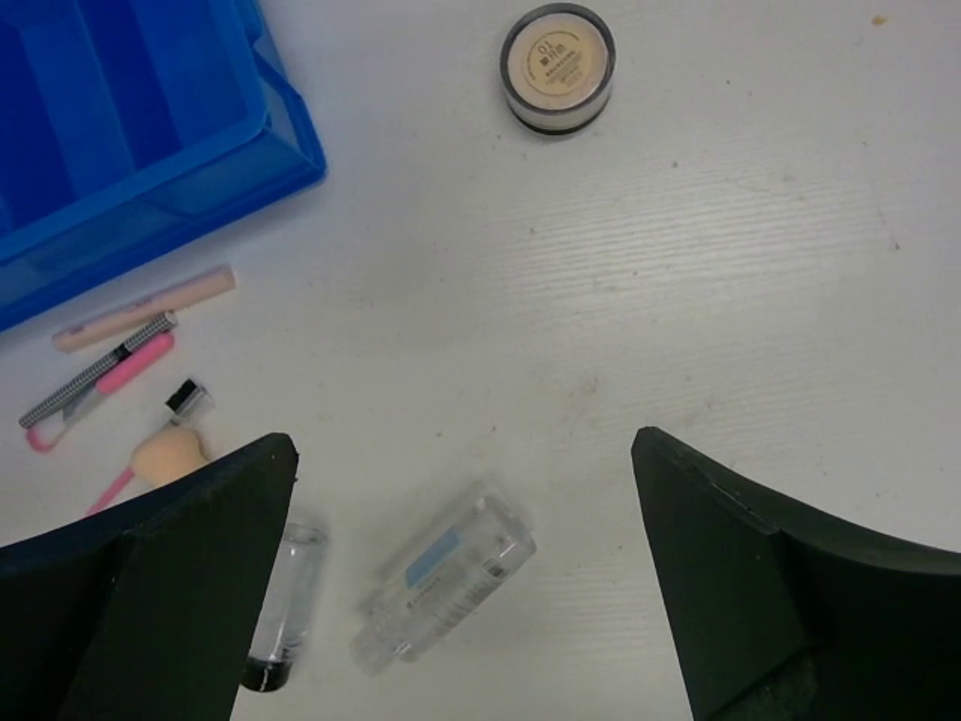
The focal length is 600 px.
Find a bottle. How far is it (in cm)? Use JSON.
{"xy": [422, 604], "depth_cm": 31.2}
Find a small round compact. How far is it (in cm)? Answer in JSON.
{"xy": [559, 48], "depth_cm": 31.5}
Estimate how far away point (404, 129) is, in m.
0.355
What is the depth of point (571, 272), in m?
0.339
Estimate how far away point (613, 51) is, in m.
0.310
